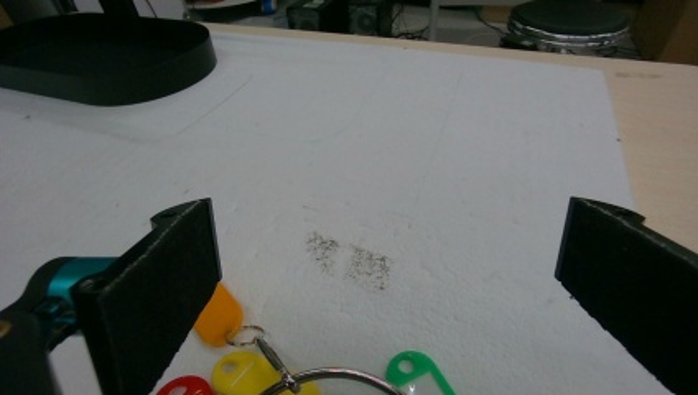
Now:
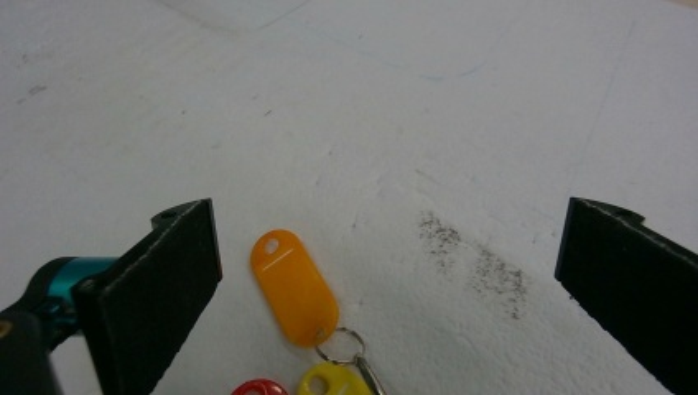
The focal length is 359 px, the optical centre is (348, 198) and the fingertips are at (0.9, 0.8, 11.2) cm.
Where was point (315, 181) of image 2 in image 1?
[225, 231]
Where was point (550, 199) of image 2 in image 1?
[406, 204]
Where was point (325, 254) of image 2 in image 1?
[234, 279]
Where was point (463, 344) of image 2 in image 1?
[343, 316]
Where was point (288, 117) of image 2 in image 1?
[203, 191]
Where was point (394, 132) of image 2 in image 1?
[285, 184]
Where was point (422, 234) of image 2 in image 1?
[309, 248]
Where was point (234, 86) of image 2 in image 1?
[158, 178]
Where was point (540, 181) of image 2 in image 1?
[397, 193]
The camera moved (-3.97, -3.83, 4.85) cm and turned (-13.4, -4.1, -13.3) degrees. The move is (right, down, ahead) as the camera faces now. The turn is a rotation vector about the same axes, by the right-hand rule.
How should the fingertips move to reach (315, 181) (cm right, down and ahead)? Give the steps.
Match in image 1: (225, 231)
Lens distortion: small
With the camera's turn undone = (225, 231) rotated by (13.4, 4.1, 13.3) degrees = (257, 121)
Shift in y = 121 - 181 = -60 px
Pixels from centre = 121 - 198 = -77 px
Depth = (focal length · move down - pixels from centre · move ahead) / shift = (359 · (-3.83) - (-77) · 4.85) / (-60) = (-1374.97 - (-373.45)) / (-60) = -1001.52 / (-60) = 16.7 cm
Right of the camera = (x - centre x) · depth / focal length = (315 - 348) · 16.7 / 359 = -1.5 cm
Down from the camera = (y - centre y) · depth / focal length = (181 - 198) · 16.7 / 359 = -0.8 cm
Offset = (right, down, depth) - fingertips = (-1.5, -0.8, 16.7) - (0.9, 0.8, 11.2) = (-2.4, -1.6, 5.5) cm
Between the fingers? no
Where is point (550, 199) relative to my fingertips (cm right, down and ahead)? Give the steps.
Match in image 1: (406, 204)
Lens distortion: small
With the camera's turn undone = (406, 204) rotated by (13.4, 4.1, 13.3) degrees = (441, 136)
Shift in x = 441 - 550 = -109 px
Pixels from centre = 441 - 348 = 93 px
Depth = (focal length · move right - pixels from centre · move ahead) / shift = (359 · (-3.97) - 93 · 4.85) / (-109) = (-1425.23 - 451.05) / (-109) = -1876.28 / (-109) = 17.2 cm
Right of the camera = (x - centre x) · depth / focal length = (550 - 348) · 17.2 / 359 = 9.7 cm
Down from the camera = (y - centre y) · depth / focal length = (199 - 198) · 17.2 / 359 = 0.0 cm
Offset = (right, down, depth) - fingertips = (9.7, 0.0, 17.2) - (0.9, 0.8, 11.2) = (8.8, -0.8, 6.0) cm
Between the fingers? no
